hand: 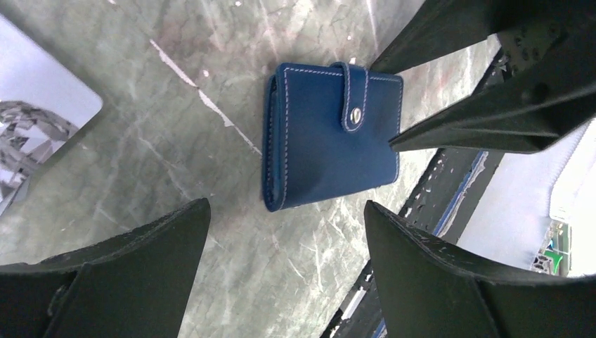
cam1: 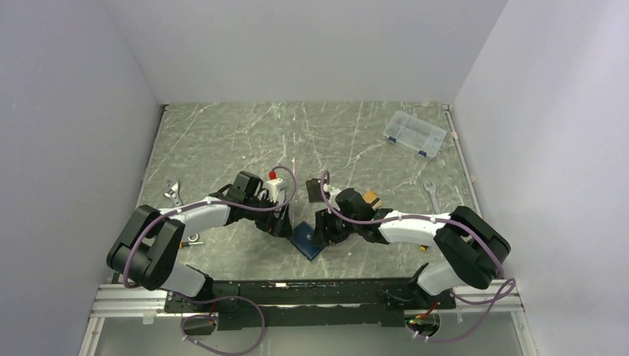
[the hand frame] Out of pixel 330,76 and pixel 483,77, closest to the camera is pixel 330,76.
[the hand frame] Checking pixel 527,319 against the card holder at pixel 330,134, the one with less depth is pixel 527,319.
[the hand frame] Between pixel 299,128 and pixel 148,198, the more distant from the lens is pixel 299,128.
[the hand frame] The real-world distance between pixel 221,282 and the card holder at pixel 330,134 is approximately 103 mm.
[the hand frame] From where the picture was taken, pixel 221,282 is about 170 mm away.
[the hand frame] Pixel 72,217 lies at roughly 120 mm from the camera.
